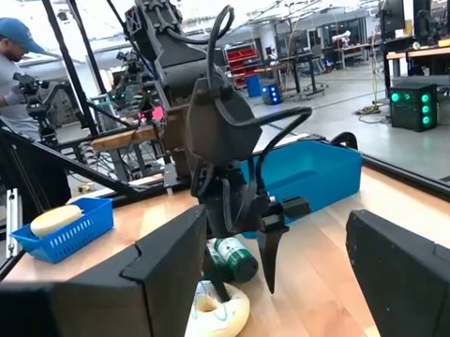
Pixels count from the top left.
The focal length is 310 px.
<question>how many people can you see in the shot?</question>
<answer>There is one person visible, at the left edge.</answer>
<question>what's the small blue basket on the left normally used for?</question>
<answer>Holding or serving food or small items</answer>
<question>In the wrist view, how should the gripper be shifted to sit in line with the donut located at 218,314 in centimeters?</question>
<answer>Move 4.1cm left and 18.8cm down to align with the donut located at 218,314.</answer>
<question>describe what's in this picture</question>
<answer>A wrist camera view of a black robot arm reaching down to a wooden tabletop with a toy donut, a green cylindrical item and blue containers, with a workshop and a person in the background.</answer>
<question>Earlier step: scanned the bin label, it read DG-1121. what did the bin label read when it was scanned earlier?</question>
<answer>DG-1121</answer>
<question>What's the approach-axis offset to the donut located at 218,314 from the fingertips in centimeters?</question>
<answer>Approximately 13.5cm.</answer>
